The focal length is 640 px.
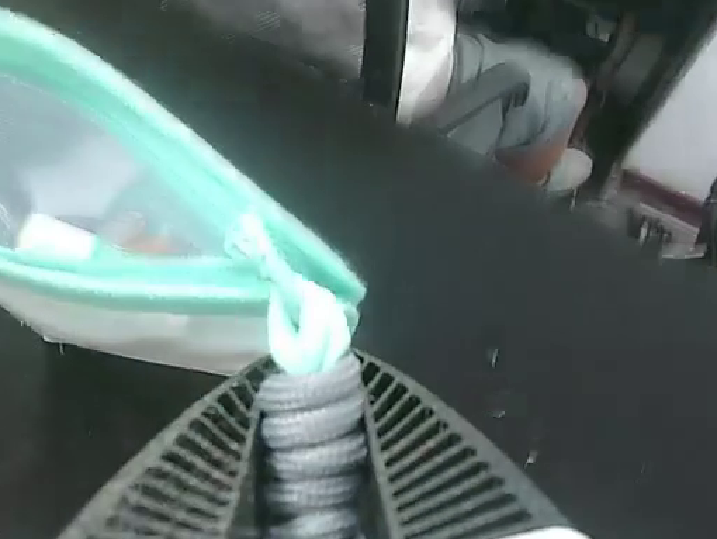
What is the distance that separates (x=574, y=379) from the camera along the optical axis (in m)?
0.37

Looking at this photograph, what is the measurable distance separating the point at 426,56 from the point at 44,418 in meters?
0.66

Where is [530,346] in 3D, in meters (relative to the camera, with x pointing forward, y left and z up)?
(0.381, -0.103, -0.046)

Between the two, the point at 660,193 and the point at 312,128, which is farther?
the point at 660,193

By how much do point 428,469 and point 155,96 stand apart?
430 mm

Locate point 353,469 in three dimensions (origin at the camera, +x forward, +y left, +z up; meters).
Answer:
(0.111, 0.001, -0.035)

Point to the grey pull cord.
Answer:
(309, 435)

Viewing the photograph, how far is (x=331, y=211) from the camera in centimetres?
42.1

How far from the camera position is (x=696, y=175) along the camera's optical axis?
6.561 ft

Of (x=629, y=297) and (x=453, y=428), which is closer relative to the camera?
(x=453, y=428)

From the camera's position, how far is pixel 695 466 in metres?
0.35

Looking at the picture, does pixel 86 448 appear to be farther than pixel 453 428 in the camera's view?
Yes

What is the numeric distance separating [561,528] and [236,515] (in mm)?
44

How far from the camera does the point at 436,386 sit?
347 mm

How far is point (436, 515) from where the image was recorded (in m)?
0.09

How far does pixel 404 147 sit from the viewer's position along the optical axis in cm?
48.3

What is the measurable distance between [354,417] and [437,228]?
32.8cm

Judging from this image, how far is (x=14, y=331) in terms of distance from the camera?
0.31 m
